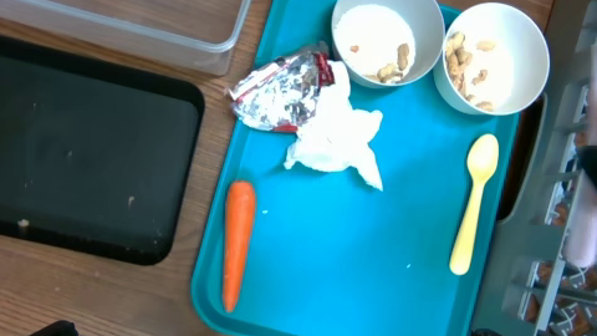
Would it be a mistake to say the black tray at 44,152 is bigger than the foil wrapper? No.
Reading the photo row by row from the bottom, which of the carrot or the foil wrapper would you reach first? The carrot.
If you wanted to hide one of these under the other, which would go on top, the foil wrapper or the black tray at 44,152? The black tray.
